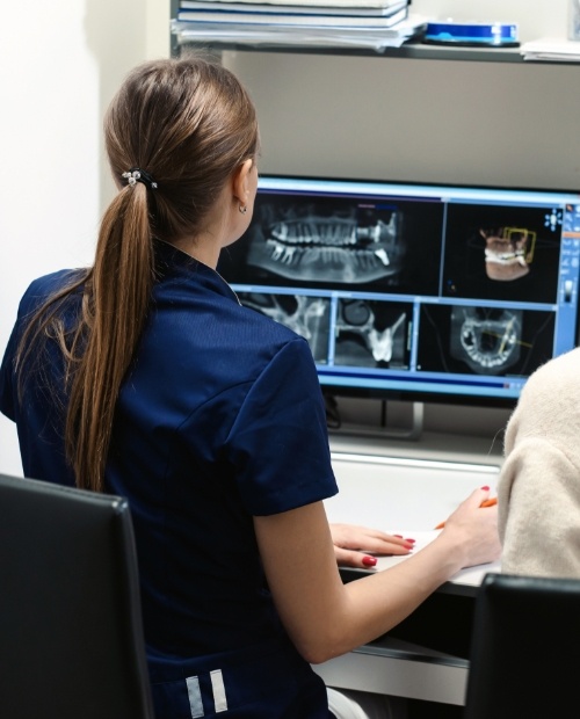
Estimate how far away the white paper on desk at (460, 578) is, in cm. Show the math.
Opposite edges: (373, 570), (499, 565)
Real size ≈ 14.0 cm
Size in the image = sqrt((499 - 373)^2 + (570 - 565)^2) = 126 px
Focal length ≈ 1770 px
Distance = focal length * real size / size in the image = 1770 * 14.0 / 126 = 196.7 cm
